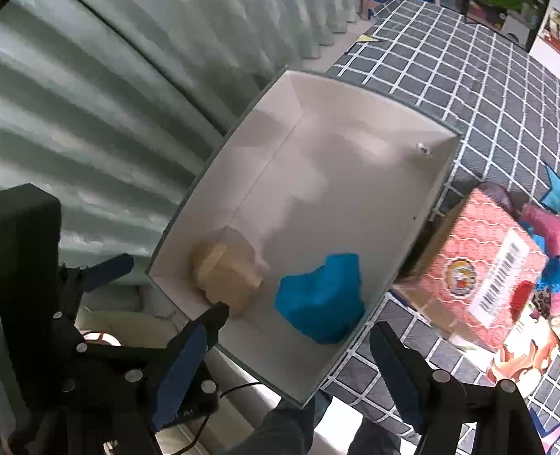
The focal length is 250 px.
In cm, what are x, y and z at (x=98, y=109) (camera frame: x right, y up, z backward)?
(-46.6, 32.1, -47.7)

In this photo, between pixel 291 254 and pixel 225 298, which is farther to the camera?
pixel 291 254

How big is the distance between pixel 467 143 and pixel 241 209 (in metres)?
0.326

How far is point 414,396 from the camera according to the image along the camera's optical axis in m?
0.059

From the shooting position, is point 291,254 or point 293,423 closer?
point 291,254

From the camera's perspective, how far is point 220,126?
0.875 metres

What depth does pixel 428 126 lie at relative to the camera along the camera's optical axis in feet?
0.666

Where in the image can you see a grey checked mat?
(490,98)

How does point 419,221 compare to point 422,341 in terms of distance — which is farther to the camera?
point 422,341

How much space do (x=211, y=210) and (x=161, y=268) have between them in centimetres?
8.7

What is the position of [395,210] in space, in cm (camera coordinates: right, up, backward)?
(13.4, 2.3, -27.3)

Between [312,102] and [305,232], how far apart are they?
167 millimetres

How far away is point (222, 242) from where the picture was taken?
0.322m

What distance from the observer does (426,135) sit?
0.217 m

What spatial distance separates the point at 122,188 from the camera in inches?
27.29

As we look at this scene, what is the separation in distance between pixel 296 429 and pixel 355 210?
0.417m

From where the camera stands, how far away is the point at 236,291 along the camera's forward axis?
0.864 feet

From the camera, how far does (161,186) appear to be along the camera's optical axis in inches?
32.56

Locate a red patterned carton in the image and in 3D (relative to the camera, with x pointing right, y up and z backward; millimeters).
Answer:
[485,280], at (121, -27, -109)
